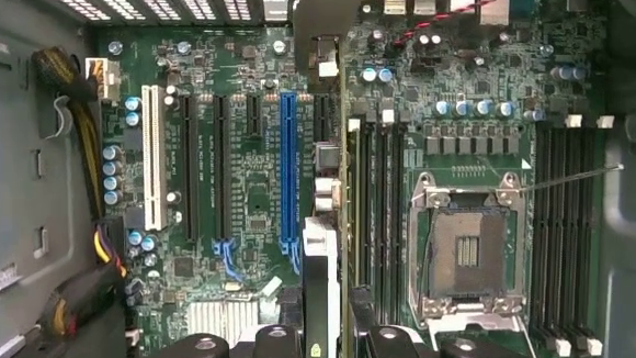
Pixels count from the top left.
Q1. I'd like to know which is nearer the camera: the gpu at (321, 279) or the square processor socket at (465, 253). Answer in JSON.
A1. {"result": "gpu"}

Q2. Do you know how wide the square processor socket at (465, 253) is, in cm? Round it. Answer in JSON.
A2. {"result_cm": 8}

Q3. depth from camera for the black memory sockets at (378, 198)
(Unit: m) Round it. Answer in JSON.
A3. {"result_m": 0.27}

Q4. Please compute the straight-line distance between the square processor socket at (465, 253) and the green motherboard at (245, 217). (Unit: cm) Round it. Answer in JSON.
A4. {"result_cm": 14}

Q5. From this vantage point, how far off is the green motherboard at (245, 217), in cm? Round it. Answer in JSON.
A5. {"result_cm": 27}

